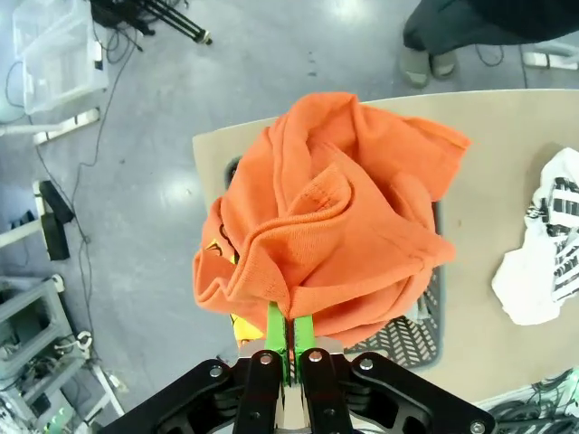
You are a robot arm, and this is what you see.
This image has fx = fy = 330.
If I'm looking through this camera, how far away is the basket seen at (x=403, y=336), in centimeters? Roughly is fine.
43 centimeters
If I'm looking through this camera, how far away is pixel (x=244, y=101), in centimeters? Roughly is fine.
128 centimeters
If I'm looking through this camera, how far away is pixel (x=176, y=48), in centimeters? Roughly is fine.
126 centimeters
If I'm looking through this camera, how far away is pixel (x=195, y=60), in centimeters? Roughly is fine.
126 centimeters
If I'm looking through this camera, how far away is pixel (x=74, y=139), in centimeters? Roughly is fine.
142 centimeters
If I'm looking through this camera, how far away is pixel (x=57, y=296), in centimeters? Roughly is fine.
159 centimeters
